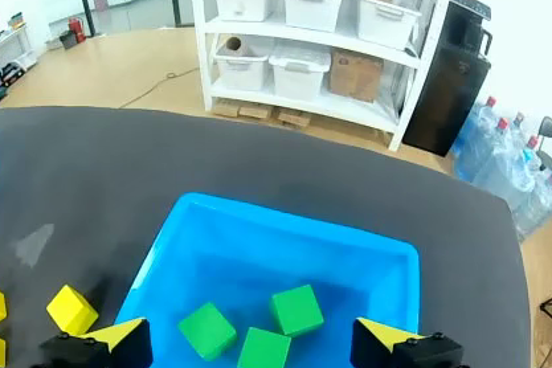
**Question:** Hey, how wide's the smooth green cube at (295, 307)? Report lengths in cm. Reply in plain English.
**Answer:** To grasp the smooth green cube at (295, 307), the gripper must open about 3.0cm.

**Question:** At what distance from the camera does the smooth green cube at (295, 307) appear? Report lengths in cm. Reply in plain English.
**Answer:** The smooth green cube at (295, 307) has a depth from the camera of 18.3cm.

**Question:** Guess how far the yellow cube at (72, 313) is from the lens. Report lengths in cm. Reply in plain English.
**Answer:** From where the picture was taken, the yellow cube at (72, 313) is about 18.0cm away.

